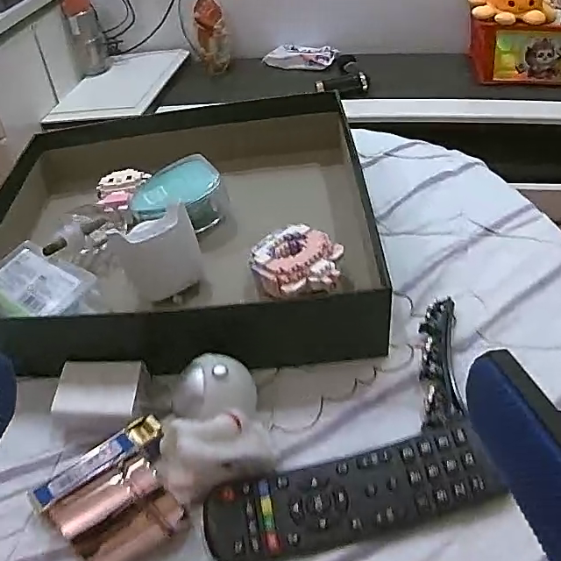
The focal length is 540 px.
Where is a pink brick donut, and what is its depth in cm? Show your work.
Pixel: (292, 259)
Edges: (250, 267), (344, 253)
Apparent size = √((344 - 250)² + (267 - 253)²) = 95 px
Real size ≈ 5.9 cm
Depth = focal length · real size / apparent size = 540 · 5.9 / 95 = 33.5 cm
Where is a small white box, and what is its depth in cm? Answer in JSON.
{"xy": [99, 391], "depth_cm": 28.2}
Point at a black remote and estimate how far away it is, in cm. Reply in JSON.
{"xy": [353, 500], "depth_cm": 21.4}
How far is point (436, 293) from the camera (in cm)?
32.1
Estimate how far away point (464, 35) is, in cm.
134.0
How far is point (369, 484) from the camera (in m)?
0.218
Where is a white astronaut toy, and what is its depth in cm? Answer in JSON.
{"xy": [217, 413], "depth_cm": 23.9}
